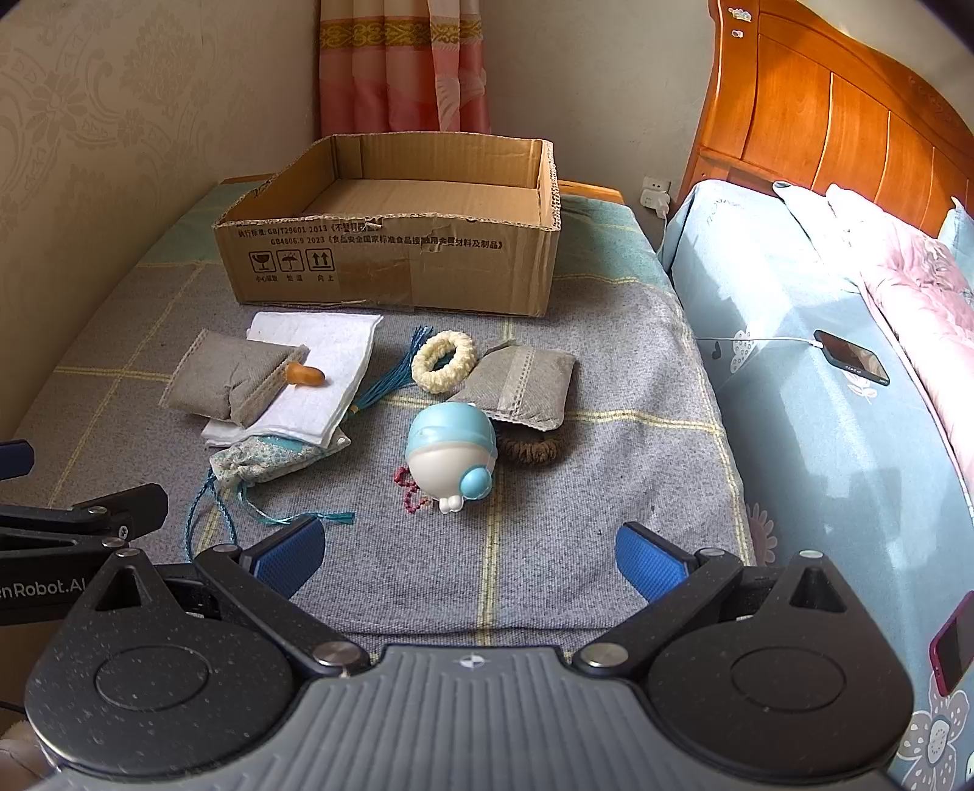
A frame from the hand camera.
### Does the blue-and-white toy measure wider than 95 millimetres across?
No.

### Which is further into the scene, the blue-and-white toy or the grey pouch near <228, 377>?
The grey pouch.

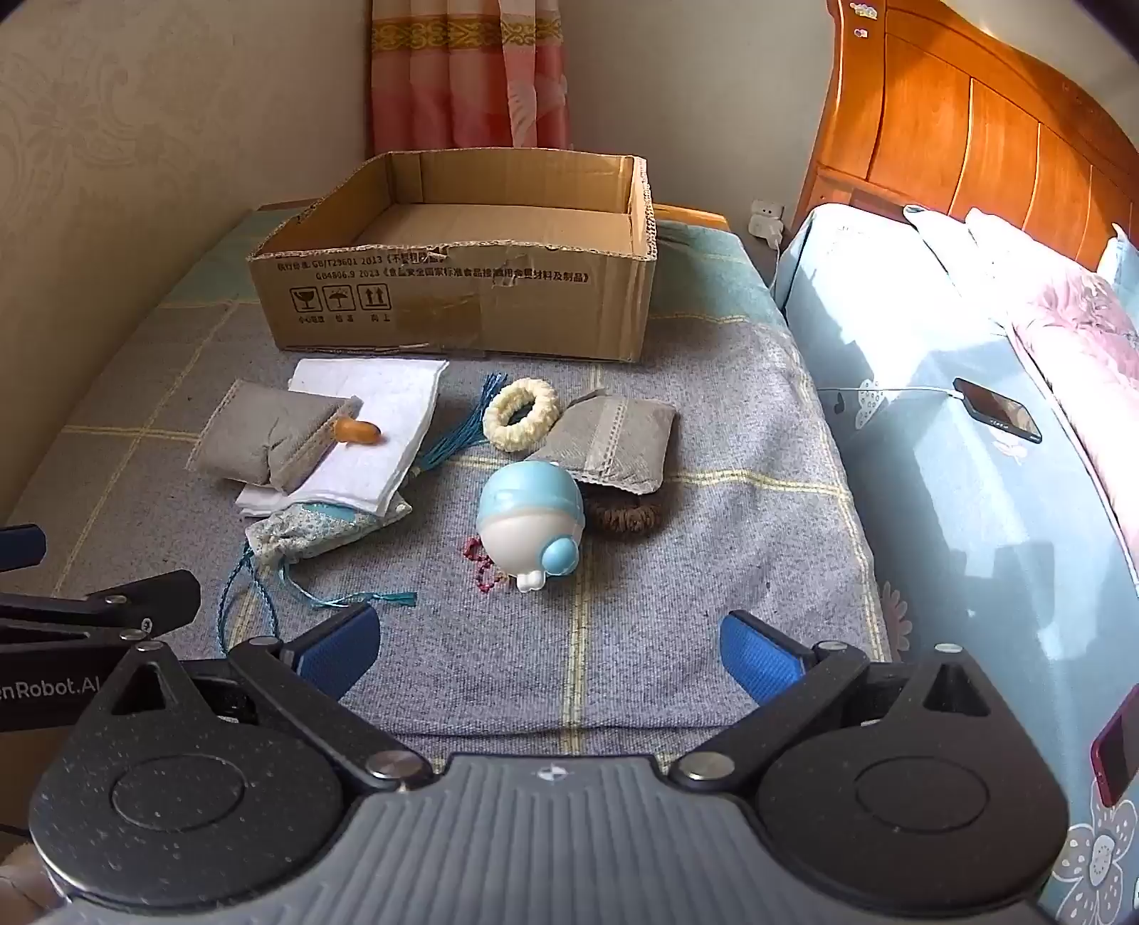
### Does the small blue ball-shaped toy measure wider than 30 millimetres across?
Yes.

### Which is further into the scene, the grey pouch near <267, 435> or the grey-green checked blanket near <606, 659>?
The grey pouch.

